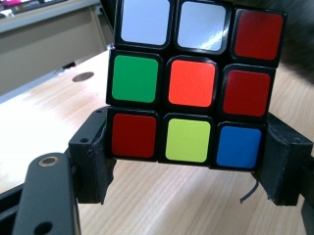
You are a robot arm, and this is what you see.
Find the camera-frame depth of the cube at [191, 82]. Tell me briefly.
Somewhere near 7.9cm.
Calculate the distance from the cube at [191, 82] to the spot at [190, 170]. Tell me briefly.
roughly 14.4cm
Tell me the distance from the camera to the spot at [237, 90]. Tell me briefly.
That's 7.9cm.
